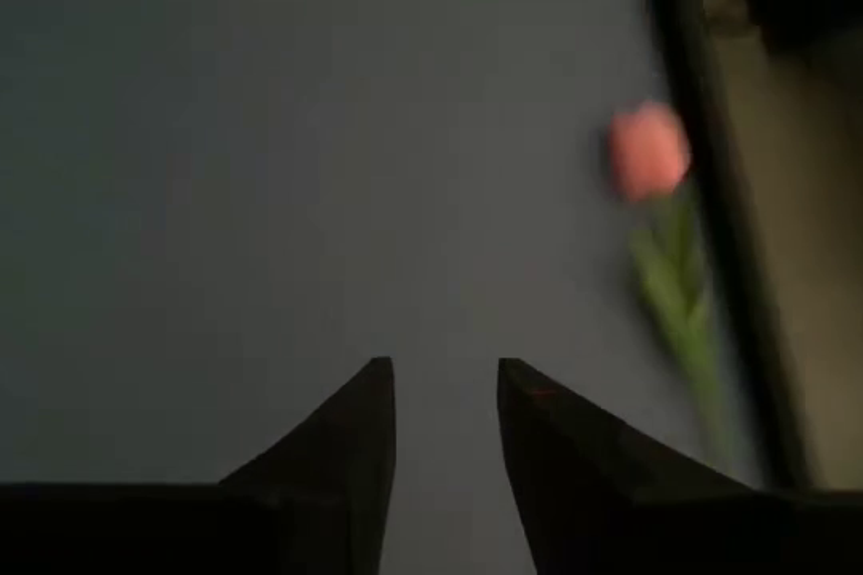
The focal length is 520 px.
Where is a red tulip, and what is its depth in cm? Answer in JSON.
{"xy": [646, 133], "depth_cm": 26.9}
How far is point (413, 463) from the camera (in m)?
0.212
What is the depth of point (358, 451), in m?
0.066
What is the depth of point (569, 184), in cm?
26.9
